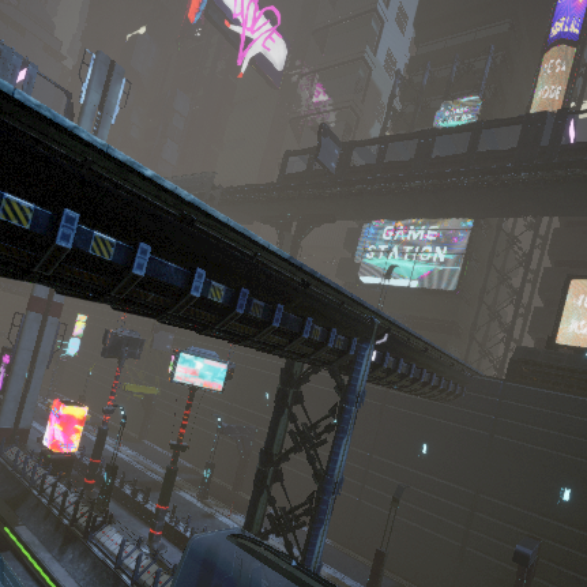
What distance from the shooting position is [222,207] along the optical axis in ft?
141

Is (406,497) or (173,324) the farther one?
(406,497)

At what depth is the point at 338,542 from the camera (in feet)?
85.1

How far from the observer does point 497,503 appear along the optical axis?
72.9ft

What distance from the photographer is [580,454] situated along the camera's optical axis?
21251mm

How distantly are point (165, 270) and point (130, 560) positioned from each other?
1470 cm

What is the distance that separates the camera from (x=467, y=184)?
29.3 metres

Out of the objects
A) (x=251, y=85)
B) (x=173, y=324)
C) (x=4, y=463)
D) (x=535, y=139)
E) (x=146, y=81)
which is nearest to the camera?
(x=173, y=324)

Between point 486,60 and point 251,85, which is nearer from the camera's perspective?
point 486,60

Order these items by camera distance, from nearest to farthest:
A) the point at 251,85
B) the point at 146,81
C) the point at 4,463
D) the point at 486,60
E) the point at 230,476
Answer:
the point at 4,463 < the point at 230,476 < the point at 486,60 < the point at 251,85 < the point at 146,81

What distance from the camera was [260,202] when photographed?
1546 inches

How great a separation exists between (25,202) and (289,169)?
181 feet

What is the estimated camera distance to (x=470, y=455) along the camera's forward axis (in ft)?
77.9

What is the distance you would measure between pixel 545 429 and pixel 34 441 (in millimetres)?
31721

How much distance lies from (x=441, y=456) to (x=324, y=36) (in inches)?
2222

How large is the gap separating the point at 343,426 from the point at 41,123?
1168 cm

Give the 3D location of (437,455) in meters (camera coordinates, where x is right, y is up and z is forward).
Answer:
(7.98, -9.21, 24.57)

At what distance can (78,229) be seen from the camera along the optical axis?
643 cm

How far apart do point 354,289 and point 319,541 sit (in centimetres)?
3085

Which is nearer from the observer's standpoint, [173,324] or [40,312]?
[173,324]

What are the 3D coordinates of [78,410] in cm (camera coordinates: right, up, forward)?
(-1851, -1006, 3452)

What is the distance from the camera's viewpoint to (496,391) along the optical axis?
78.5ft

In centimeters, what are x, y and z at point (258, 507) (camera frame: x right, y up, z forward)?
(-130, -780, 1492)
